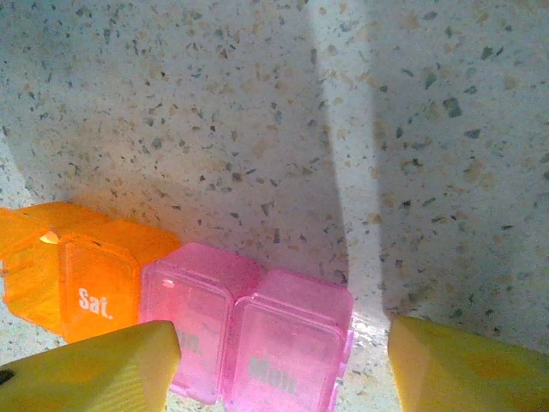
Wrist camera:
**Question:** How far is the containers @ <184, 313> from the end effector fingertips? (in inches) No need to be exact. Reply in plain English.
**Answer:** Measured at the fingertips, my distance to the containers @ <184, 313> is 1 inch.

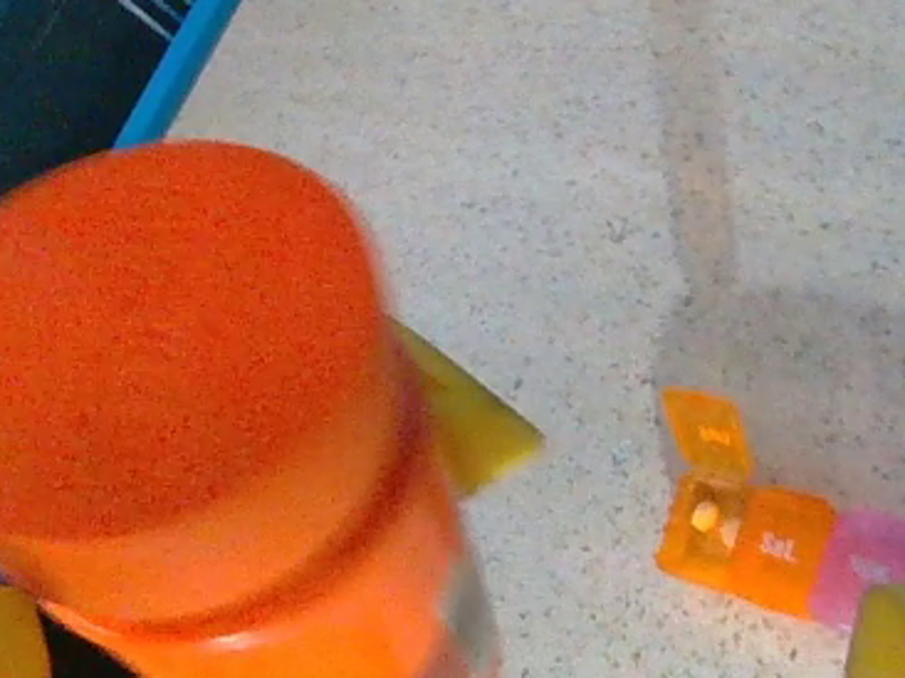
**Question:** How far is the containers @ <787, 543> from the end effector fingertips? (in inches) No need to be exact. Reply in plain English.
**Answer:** Measured at the fingertips, my distance to the containers @ <787, 543> is 10 inches.

